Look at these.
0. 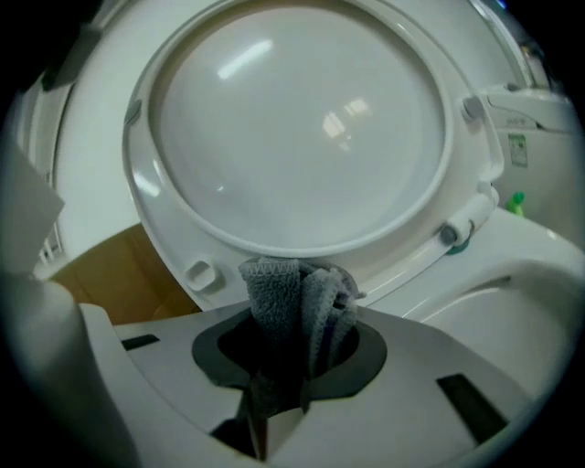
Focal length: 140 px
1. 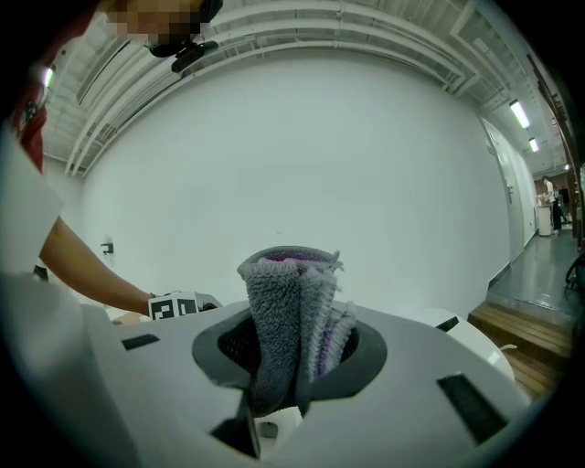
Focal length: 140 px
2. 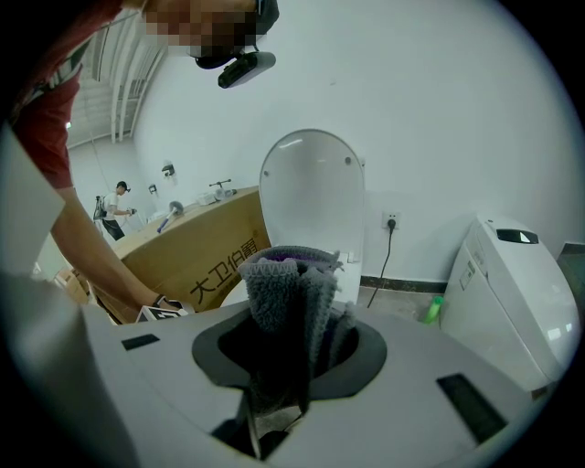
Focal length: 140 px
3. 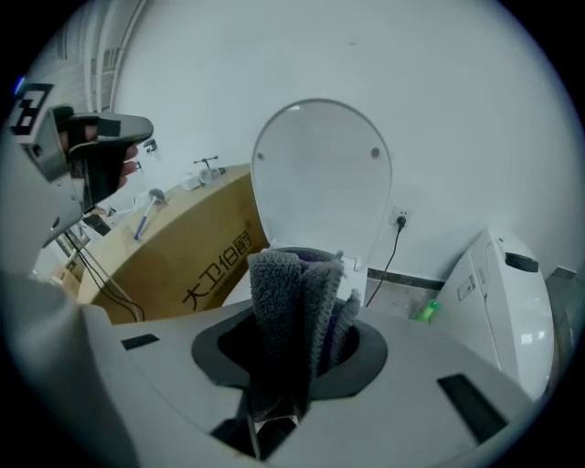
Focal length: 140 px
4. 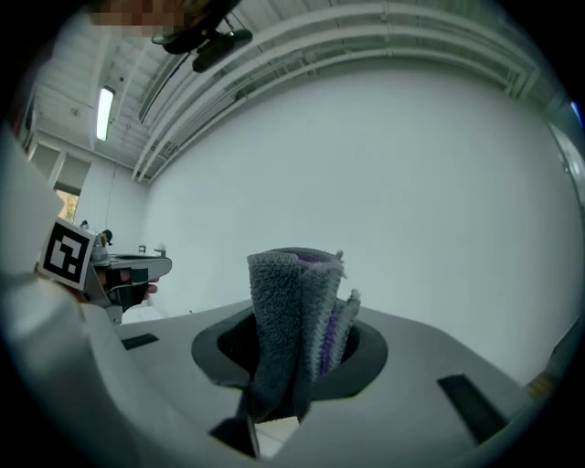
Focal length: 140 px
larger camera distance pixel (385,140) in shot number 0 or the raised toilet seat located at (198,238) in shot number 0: the raised toilet seat located at (198,238) in shot number 0
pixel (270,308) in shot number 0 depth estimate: 68mm
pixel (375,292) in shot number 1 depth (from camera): 610mm
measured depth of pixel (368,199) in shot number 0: 98mm
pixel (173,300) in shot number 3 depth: 297mm
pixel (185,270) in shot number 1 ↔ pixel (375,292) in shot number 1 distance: 1062mm
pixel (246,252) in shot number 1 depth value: 655mm
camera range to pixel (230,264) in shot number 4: 738mm
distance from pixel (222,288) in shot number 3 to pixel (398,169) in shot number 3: 771mm
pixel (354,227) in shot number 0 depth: 104mm
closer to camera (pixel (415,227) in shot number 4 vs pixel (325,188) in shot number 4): pixel (415,227) in shot number 4
